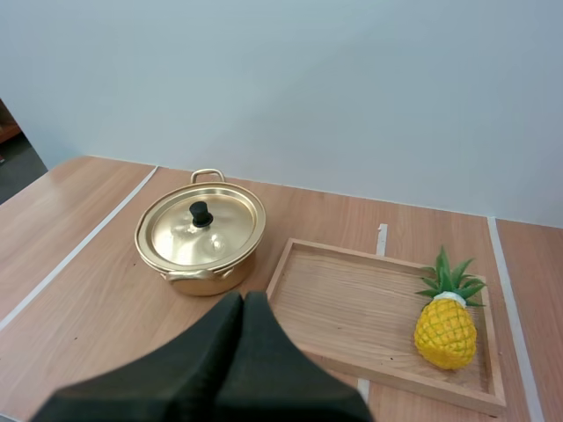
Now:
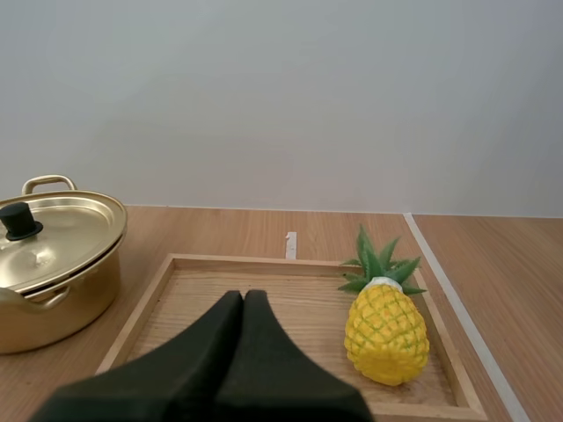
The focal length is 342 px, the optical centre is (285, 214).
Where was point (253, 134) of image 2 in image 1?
[362, 139]
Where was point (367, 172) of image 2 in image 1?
[459, 180]
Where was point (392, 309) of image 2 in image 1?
[453, 323]
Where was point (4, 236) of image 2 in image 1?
[191, 222]
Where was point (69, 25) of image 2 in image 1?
[224, 46]
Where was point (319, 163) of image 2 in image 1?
[416, 167]
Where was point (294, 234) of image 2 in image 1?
[385, 226]
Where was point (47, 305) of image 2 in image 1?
[223, 276]
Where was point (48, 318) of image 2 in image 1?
[221, 282]
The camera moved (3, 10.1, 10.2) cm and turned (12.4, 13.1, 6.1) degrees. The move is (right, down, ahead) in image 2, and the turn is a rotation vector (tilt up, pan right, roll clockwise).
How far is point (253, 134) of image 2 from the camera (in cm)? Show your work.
Same point in image 1: (362, 139)
Lens distortion: small
Corrected for the turn = (362, 139) rotated by (-12.4, -13.1, -6.1) degrees = (277, 212)
Shift in y = 212 - 134 = 78 px
Pixels from centre = 212 - 214 = -2 px
Depth = (focal length · move down - pixels from centre · move ahead) / shift = (342 · 10.1 - (-2) · 10.2) / 78 = (3454.2 - (-20.4)) / 78 = 3474.6 / 78 = 44.5 cm
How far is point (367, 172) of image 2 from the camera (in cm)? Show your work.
Same point in image 1: (459, 180)
Lens distortion: small
Corrected for the turn = (459, 180) rotated by (-12.4, -13.1, -6.1) degrees = (369, 241)
Shift in y = 241 - 172 = 69 px
Pixels from centre = 241 - 214 = 27 px
Depth = (focal length · move down - pixels from centre · move ahead) / shift = (342 · 10.1 - 27 · 10.2) / 69 = (3454.2 - 275.4) / 69 = 3178.8 / 69 = 46.1 cm
